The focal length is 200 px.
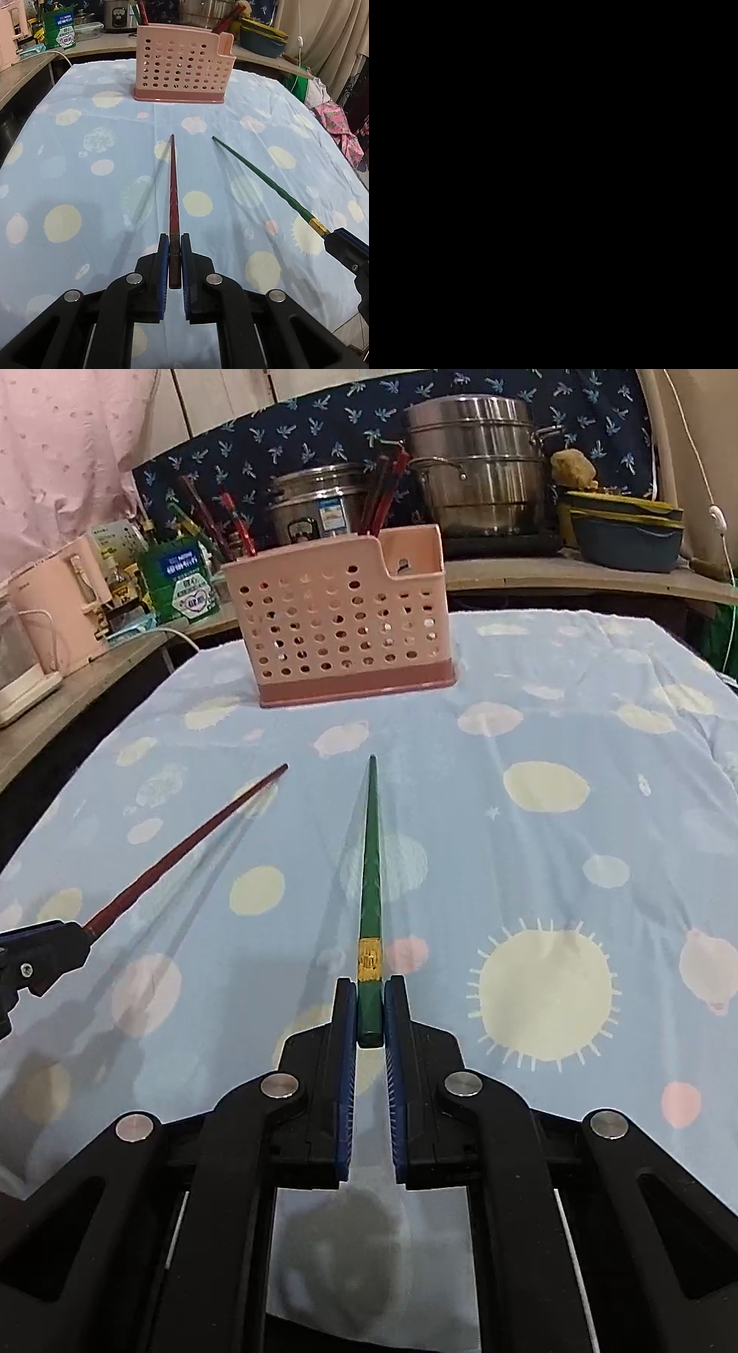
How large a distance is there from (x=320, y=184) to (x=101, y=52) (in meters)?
0.734

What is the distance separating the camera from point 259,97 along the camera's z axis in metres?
0.448

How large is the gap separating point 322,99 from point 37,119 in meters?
1.203

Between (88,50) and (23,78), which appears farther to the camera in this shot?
(88,50)

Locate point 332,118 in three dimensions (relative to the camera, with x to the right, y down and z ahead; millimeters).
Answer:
(775, -341, 809)

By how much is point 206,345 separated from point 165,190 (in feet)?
0.568

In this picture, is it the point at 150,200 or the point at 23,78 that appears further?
the point at 23,78

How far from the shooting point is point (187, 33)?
26.3cm

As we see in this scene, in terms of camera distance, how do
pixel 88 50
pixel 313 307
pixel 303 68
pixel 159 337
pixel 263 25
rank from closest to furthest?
pixel 159 337 → pixel 313 307 → pixel 88 50 → pixel 263 25 → pixel 303 68

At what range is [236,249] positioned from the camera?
202mm

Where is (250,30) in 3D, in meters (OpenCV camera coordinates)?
(0.293, -0.663, 0.655)

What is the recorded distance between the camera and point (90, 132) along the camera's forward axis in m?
0.278

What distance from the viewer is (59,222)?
0.188m

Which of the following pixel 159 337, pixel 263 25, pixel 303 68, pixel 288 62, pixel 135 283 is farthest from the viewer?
pixel 303 68

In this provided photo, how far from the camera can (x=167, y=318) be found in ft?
0.495

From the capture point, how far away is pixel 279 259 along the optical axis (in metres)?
0.201

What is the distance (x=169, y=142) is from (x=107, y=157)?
0.091 metres

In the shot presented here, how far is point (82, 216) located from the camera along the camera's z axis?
7.82 inches

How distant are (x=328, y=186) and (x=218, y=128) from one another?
0.715 feet

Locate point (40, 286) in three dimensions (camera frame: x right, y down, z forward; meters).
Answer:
(-0.139, 0.100, 0.143)

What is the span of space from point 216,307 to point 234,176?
0.215 m

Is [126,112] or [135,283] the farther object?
[126,112]

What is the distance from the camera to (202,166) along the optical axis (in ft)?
0.884
